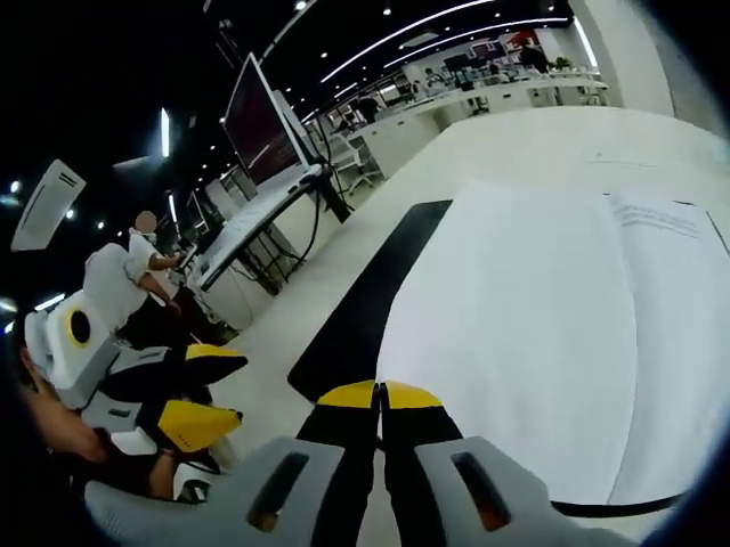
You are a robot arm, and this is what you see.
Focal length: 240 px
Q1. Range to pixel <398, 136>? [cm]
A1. 221.5 centimeters

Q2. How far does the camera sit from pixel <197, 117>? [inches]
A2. 102.5 inches

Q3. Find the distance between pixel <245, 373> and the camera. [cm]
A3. 27.5 centimeters

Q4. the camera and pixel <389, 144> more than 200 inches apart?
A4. no

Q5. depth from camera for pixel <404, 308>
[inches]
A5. 8.8 inches

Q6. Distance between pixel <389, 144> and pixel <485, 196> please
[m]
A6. 2.456 meters

